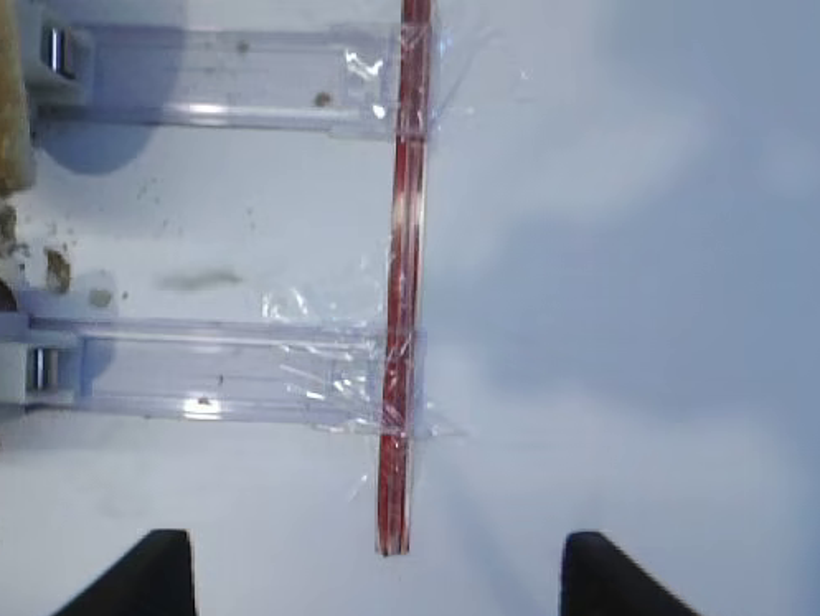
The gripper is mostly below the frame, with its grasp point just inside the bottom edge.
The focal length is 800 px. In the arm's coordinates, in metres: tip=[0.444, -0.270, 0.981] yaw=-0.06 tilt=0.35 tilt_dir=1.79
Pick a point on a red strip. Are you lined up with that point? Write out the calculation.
Red strip: pixel (410, 182)
Going straight down, the gripper lands at: (421, 442)
Error right in the image ≈ -0.006 m
Error up in the image ≈ 0.094 m
Image right, in the arm's axes = (cos(yaw), sin(yaw)) = (cos(-0.06), sin(-0.06)) = (0.998, -0.060)
Image up, in the arm's axes = (-sin(yaw), cos(yaw)) = (0.060, 0.998)
Move = error right × image right + error up × image up = -0.006 × (0.998, -0.060) + 0.094 × (0.060, 0.998) = (0.000, 0.094) m
New position = tip + move = (0.444, -0.270) + (0.000, 0.094) = (0.444, -0.176) m
Distance to move = √(0.000² + 0.094²) = 0.094 m
Lined up (within 0.02 m)? 0.094 ≥ 0.02, so no
